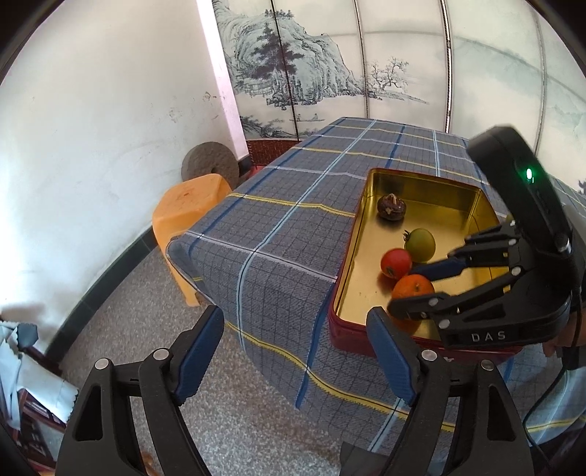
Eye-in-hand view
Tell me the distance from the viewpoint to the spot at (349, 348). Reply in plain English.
That's 16.6 cm.

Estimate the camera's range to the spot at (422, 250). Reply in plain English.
Estimated at 20.6 cm.

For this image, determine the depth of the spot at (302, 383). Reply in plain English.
Close to 20.6 cm.

